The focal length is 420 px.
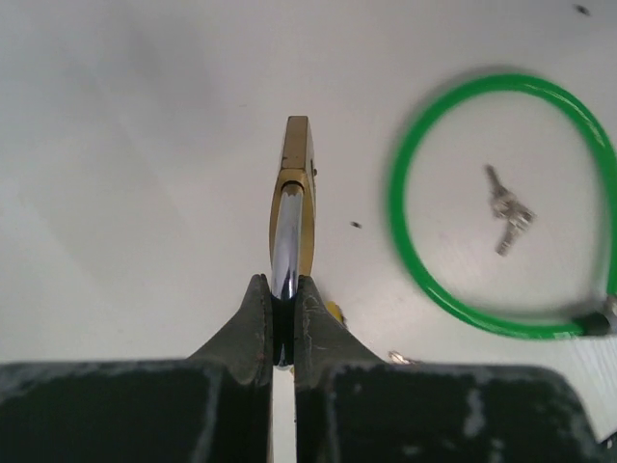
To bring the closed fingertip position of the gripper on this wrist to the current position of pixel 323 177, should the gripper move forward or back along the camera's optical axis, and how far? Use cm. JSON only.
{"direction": "forward", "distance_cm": 13.8}

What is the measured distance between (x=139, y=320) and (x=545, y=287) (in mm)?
317

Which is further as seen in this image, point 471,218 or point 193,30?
point 471,218

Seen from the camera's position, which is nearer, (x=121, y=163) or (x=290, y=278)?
(x=290, y=278)

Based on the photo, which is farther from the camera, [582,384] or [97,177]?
[582,384]

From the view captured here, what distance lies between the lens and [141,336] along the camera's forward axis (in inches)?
10.82

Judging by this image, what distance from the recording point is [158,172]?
0.261 m

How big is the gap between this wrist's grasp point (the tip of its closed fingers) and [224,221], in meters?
0.138

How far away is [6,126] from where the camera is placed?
0.777 ft

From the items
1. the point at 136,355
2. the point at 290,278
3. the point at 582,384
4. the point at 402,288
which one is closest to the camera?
the point at 290,278

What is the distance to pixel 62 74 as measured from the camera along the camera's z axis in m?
0.240

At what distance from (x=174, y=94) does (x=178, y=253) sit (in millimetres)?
102

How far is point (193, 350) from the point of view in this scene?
285 mm

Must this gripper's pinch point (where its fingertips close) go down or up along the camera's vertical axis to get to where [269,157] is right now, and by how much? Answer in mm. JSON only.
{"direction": "up", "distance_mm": 68}

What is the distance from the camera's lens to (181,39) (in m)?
0.253

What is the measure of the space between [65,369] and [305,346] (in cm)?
5.6

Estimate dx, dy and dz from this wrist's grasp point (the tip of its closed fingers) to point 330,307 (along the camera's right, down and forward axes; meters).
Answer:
(0.023, 0.035, 0.147)

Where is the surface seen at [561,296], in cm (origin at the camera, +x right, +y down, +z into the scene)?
(21.0, 5.4, 35.1)

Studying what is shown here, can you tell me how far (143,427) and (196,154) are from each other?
251 millimetres

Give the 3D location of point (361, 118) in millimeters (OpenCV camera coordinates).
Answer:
(36, -78, 288)

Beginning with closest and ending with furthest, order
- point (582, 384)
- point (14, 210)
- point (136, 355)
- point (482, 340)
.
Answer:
1. point (14, 210)
2. point (136, 355)
3. point (482, 340)
4. point (582, 384)

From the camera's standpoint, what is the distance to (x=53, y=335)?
10.28 inches

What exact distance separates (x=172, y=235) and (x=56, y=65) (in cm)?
12.2

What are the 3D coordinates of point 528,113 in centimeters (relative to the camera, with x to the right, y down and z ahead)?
(16.5, -8.9, 31.7)

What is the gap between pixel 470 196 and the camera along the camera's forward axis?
1.040 feet

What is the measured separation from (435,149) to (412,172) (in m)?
0.024

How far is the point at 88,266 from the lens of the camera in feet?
0.852
